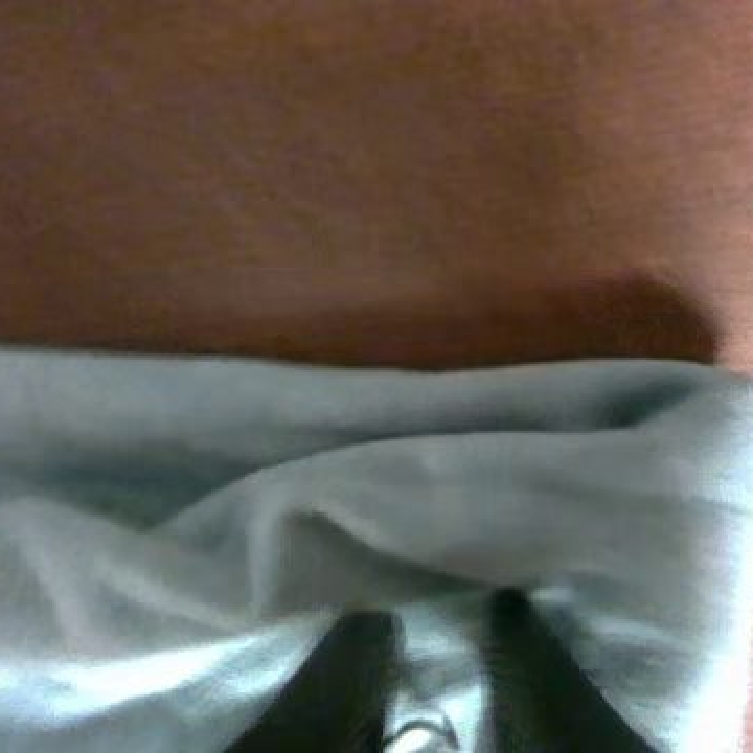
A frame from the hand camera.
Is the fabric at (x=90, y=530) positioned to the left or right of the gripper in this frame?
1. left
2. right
1
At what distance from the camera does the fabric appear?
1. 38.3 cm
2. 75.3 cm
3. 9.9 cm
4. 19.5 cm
3
